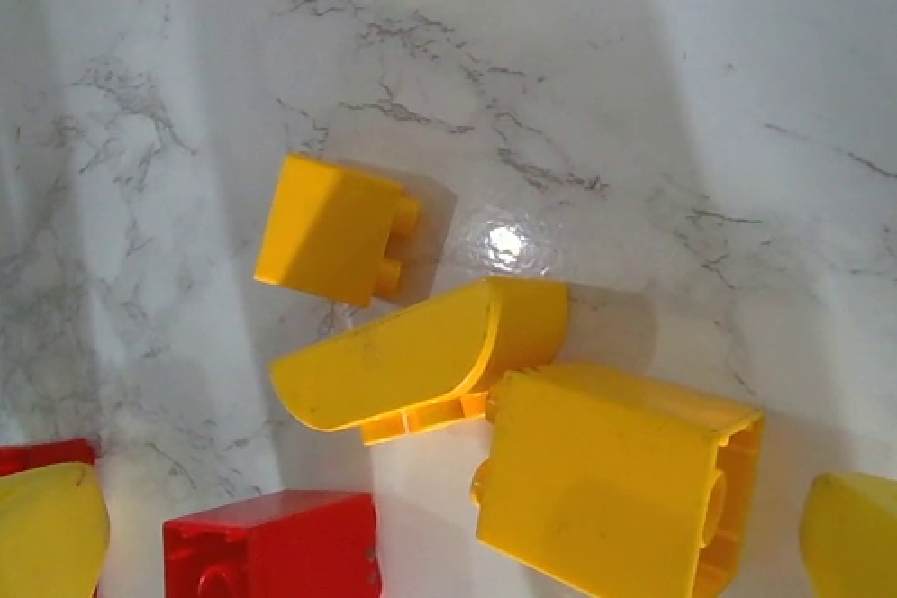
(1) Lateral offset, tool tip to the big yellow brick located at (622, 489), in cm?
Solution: right by 2.7 cm
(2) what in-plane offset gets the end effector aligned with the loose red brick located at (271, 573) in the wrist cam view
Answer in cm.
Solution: left by 3.9 cm / down by 5.7 cm
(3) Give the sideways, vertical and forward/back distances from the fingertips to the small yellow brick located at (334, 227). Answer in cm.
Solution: left by 2.9 cm / up by 0.2 cm / forward by 8.5 cm
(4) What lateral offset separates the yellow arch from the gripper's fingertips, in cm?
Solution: left by 0.8 cm
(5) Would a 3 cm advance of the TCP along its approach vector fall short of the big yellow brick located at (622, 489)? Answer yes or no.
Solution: no
